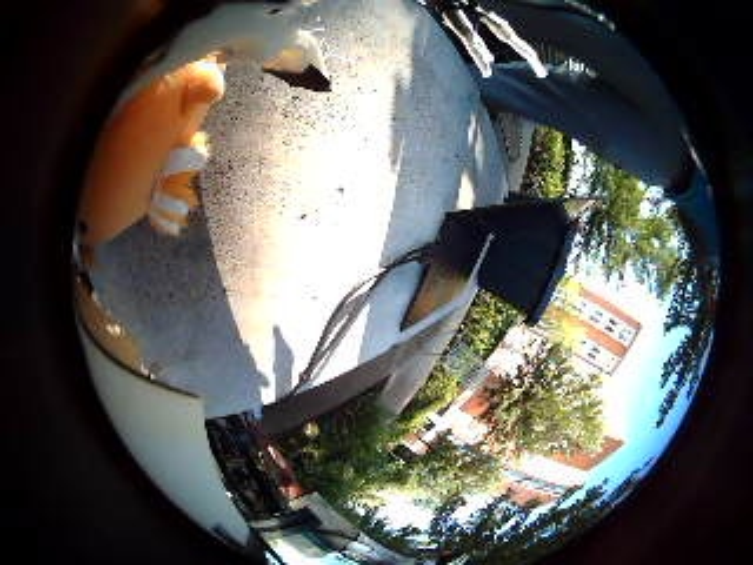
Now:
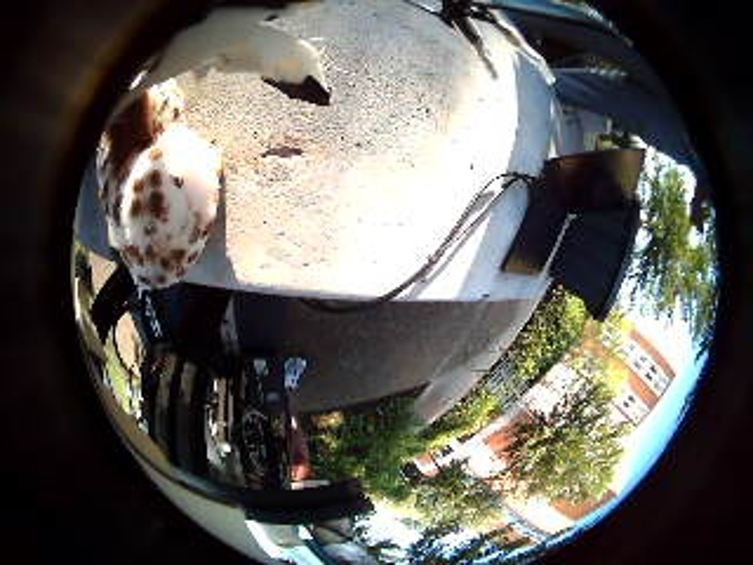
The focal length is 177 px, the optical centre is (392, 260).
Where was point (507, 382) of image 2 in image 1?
[466, 355]
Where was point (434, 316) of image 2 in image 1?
hidden
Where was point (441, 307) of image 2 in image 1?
hidden
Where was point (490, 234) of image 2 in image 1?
[371, 320]
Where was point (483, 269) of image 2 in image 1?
[376, 340]
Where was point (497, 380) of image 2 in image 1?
[456, 354]
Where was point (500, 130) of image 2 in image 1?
[351, 233]
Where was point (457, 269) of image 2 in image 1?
[341, 359]
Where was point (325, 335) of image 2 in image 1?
hidden
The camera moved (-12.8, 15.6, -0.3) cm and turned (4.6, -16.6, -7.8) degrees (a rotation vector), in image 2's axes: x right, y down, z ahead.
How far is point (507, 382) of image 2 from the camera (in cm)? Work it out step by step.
Same point in image 1: (466, 355)
Lens distortion: too large to triangulate
Depth by eye ≈ 297.1 cm
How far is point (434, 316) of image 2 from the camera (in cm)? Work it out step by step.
Same point in image 1: hidden, so can't triangulate
Depth by eye ≈ 118.5 cm
